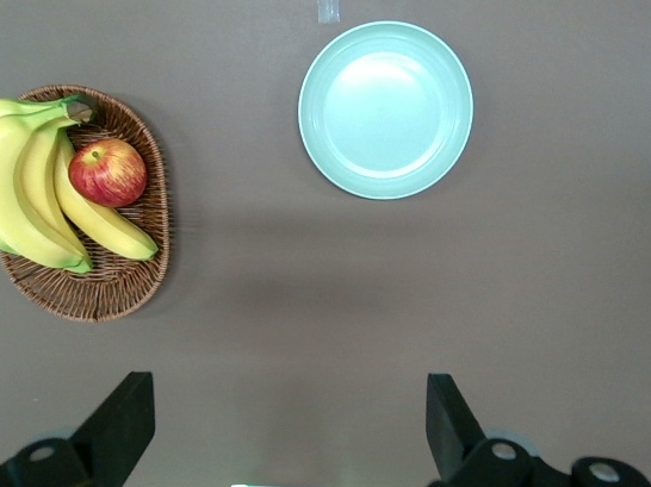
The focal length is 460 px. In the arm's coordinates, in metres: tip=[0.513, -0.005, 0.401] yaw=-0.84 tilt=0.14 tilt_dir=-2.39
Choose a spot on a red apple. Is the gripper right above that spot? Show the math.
Red apple: pixel (109, 172)
Spot straight below the gripper: (311, 182)
Offset right in the image ≈ -0.212 m
Offset up in the image ≈ 0.029 m
Image right, in the arm's axes = (cos(yaw), sin(yaw)) = (cos(-0.84), sin(-0.84)) = (0.667, -0.745)
Image up, in the arm's axes = (-sin(yaw), cos(yaw)) = (0.745, 0.667)
Move = offset right * image right + offset up * image up = -0.212 * (0.667, -0.745) + 0.029 * (0.745, 0.667) = (-0.120, 0.177) m
Goal = tip + move = (0.513, -0.005) + (-0.120, 0.177) = (0.393, 0.172) m
Length of the move = sqrt((-0.120)^2 + 0.177^2) = 0.214 m
Lined up (within 0.02 m)? 0.214 >= 0.02, so no
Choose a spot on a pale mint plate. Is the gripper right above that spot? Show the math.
Pale mint plate: pixel (384, 107)
Spot straight below the gripper: (311, 182)
Offset right in the image ≈ 0.087 m
Offset up in the image ≈ 0.088 m
Image right, in the arm's axes = (cos(yaw), sin(yaw)) = (cos(-0.84), sin(-0.84)) = (0.667, -0.745)
Image up, in the arm's axes = (-sin(yaw), cos(yaw)) = (0.745, 0.667)
Move = offset right * image right + offset up * image up = 0.087 * (0.667, -0.745) + 0.088 * (0.745, 0.667) = (0.124, -0.006) m
Goal = tip + move = (0.513, -0.005) + (0.124, -0.006) = (0.637, -0.011) m
Length of the move = sqrt(0.124^2 + (-0.006)^2) = 0.124 m
Lined up (within 0.02 m)? 0.124 >= 0.02, so no
